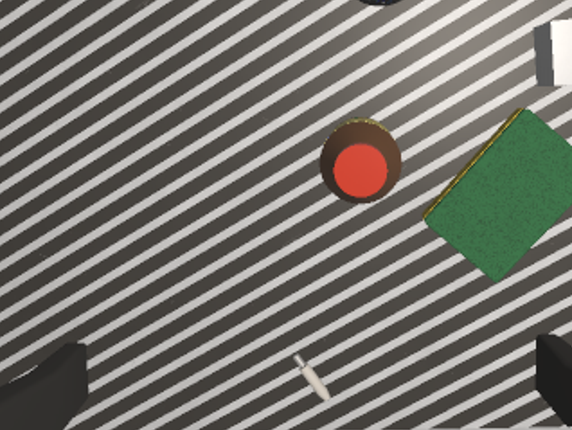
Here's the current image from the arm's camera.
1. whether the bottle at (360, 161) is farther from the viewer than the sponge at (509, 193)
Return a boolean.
False
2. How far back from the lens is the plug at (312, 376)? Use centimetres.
Estimated at 49.7 centimetres.
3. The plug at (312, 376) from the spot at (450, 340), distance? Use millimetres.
109 millimetres or so.
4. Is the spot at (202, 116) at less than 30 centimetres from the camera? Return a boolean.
False
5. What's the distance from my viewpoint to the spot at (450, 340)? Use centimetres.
It's roughly 48.7 centimetres from the lens.
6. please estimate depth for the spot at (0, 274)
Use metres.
Around 0.519 metres.
